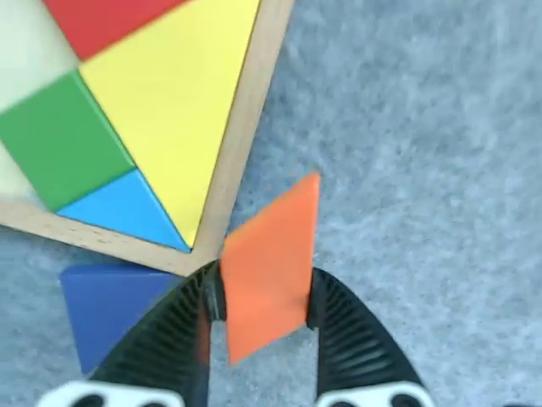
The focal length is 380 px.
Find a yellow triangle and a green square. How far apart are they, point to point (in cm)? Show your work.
Yellow triangle: at (164, 84), depth ≈ 12.5 cm
Green square: at (64, 144), depth ≈ 13.0 cm
Offset across the image ≈ 4.0 cm
Depth offset = 13.0 - 12.5 = 0.5 cm
Straight-line distance = √(offset across the image² + depth offset²) = √(4.0² + 0.5²) = 4.0 cm
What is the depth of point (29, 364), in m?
0.171
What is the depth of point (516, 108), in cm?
13.3
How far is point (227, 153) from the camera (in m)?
0.132
